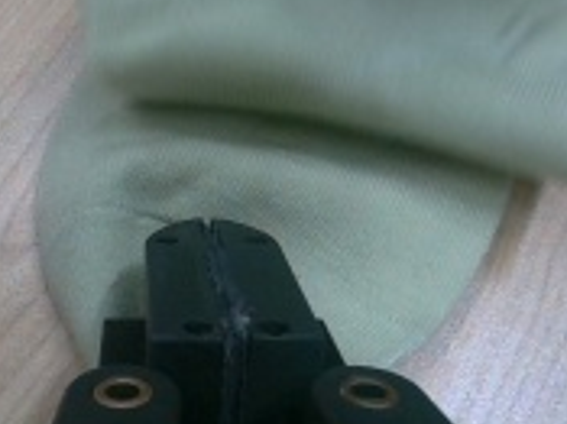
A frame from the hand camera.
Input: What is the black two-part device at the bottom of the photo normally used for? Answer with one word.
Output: Gripping
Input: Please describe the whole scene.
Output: A pale green piece of fabric lies folded on a light, wood-grained surface. A black gripper with its jaws together reaches in from the bottom edge and is over the cloth. The picture is a little blurry.
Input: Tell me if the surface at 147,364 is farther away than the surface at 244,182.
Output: no
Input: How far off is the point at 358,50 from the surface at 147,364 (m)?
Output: 0.07m
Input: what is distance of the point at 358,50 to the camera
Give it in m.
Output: 0.12m
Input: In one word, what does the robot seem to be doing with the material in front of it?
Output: Folding
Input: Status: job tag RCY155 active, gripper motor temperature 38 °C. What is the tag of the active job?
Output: The active job tag is RCY155.
